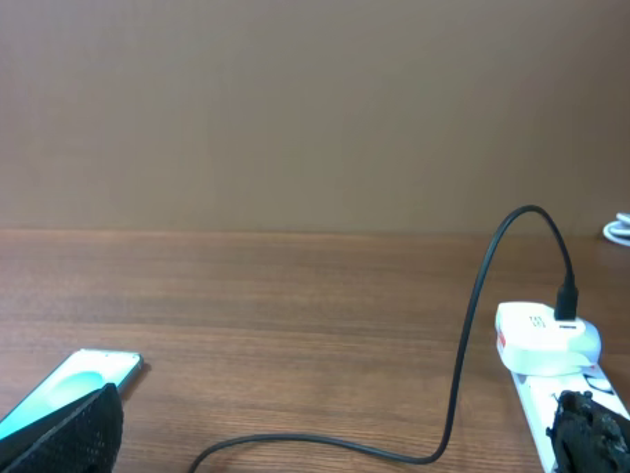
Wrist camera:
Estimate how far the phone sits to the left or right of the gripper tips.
20.6 centimeters to the left

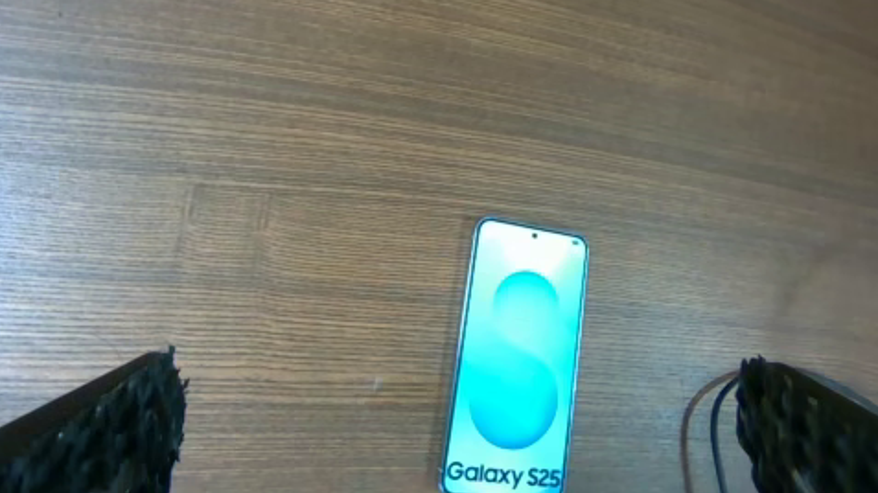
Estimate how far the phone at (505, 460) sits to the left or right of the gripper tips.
1.8 centimeters to the right

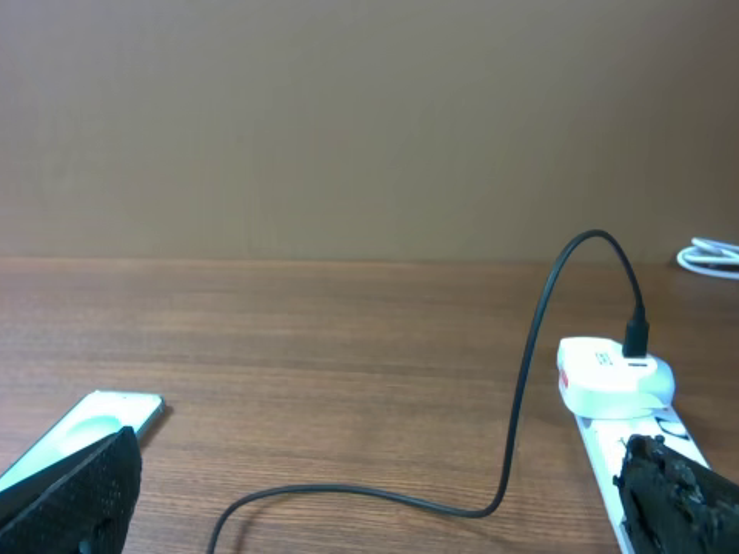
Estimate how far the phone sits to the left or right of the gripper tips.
21.1 centimeters to the left

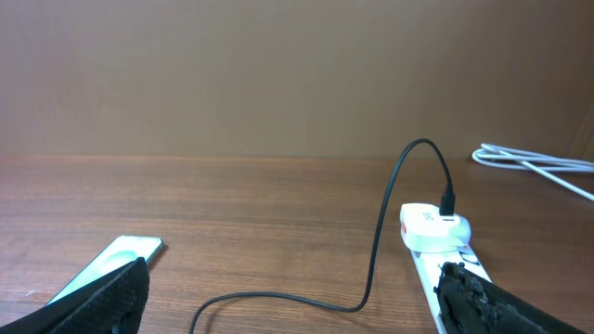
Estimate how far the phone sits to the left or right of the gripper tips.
21.1 centimeters to the left

